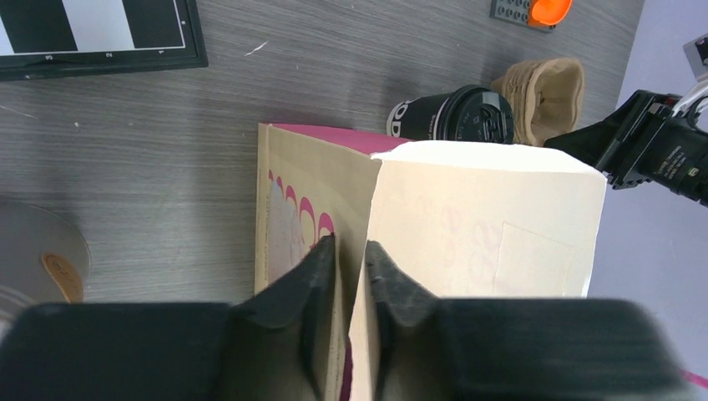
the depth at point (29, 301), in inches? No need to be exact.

7 in.

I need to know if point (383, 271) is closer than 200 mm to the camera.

Yes.

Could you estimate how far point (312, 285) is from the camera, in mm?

94 mm.

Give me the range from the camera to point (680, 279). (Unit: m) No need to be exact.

0.61 m.

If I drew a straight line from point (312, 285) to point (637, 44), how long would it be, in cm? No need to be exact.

85 cm.

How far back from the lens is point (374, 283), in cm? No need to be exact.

10 cm.

